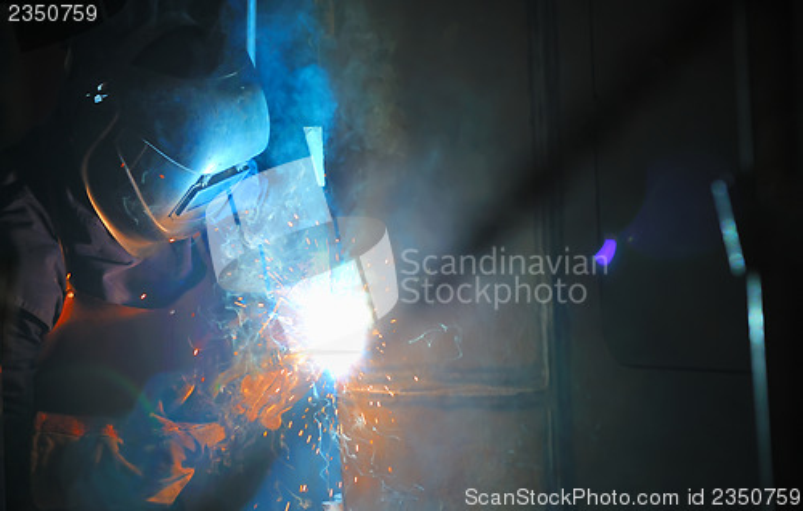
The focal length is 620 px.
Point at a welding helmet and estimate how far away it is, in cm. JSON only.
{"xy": [167, 130], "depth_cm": 83.6}
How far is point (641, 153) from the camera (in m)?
0.72
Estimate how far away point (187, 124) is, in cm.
84.0
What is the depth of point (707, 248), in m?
0.68
